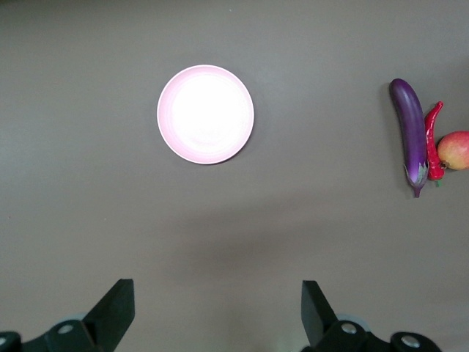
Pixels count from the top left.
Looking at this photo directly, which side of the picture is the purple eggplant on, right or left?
right
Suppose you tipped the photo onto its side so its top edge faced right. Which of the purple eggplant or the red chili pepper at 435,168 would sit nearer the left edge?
the red chili pepper
